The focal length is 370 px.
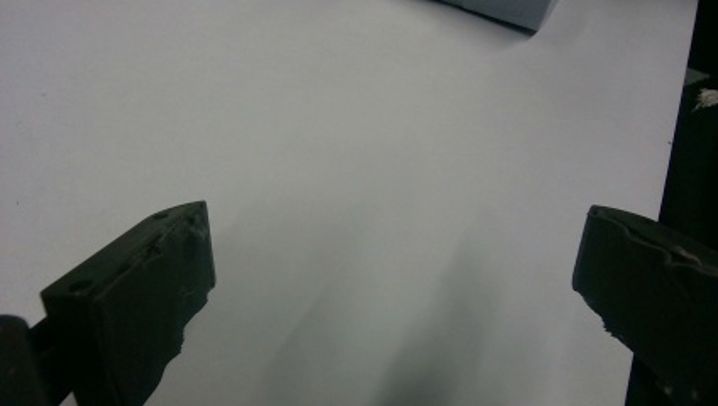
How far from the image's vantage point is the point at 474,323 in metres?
0.136

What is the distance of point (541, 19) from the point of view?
0.775ft

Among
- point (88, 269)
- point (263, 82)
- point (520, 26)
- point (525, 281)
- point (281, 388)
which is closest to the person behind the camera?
point (88, 269)

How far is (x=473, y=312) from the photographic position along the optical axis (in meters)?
0.138

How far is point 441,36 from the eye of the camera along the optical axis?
0.237 meters

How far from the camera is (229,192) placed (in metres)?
0.158

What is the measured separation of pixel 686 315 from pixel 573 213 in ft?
0.376

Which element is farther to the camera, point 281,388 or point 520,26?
point 520,26

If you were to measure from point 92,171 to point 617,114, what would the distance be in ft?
0.891

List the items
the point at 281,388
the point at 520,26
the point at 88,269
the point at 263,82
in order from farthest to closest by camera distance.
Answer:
the point at 520,26 > the point at 263,82 > the point at 281,388 > the point at 88,269

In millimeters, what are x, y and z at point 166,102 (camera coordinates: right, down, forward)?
(-97, -51, 184)

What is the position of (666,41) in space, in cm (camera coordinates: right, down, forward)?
(21.9, -11.6, 26.0)

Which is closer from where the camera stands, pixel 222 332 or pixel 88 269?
pixel 88 269

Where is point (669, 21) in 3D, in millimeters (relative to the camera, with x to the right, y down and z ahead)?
(236, -139, 277)

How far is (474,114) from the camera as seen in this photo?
199 mm

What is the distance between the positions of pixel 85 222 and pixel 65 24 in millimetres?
144

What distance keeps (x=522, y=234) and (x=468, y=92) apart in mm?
92

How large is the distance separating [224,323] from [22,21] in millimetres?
222

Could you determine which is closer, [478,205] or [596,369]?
[596,369]

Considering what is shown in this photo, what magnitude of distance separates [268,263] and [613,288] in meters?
0.110

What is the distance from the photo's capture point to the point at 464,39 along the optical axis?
0.237 meters

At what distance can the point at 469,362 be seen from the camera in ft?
0.419

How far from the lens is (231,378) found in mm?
119
